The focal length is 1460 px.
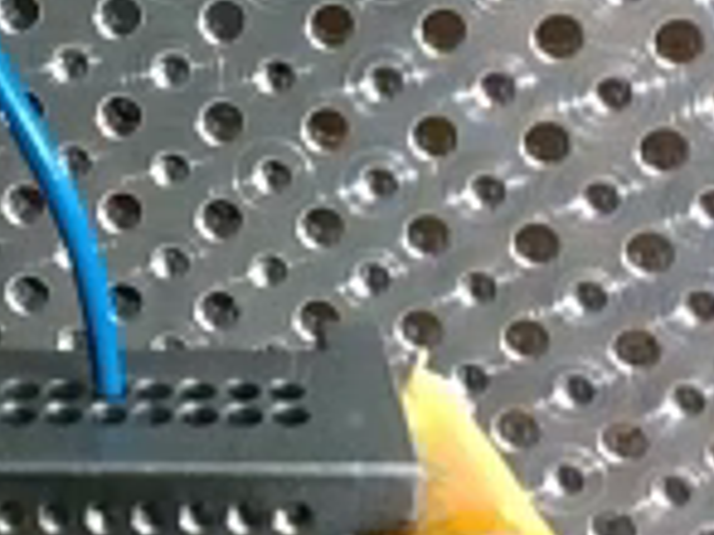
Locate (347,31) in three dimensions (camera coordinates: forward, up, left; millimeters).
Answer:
(274, 44, 2)

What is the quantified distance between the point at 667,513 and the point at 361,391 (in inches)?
7.83

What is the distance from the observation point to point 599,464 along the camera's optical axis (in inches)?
11.92

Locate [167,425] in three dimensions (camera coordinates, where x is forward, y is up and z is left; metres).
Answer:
(0.116, -0.013, 0.015)

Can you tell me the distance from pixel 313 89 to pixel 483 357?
6.3 cm

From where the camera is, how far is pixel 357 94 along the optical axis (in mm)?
275

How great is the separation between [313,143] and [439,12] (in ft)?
0.11

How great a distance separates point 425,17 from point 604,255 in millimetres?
57

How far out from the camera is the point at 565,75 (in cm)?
27.2

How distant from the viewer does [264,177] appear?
285mm

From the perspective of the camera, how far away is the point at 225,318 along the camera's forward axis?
29.9cm

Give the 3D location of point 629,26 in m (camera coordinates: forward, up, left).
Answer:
(0.267, 0.043, -0.047)

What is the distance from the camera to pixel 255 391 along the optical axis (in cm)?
12.0

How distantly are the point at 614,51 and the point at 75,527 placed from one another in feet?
0.59

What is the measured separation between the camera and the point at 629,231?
282 millimetres

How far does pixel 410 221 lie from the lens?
0.28 metres

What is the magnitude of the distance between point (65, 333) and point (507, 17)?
0.358 ft

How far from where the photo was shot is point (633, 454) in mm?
303
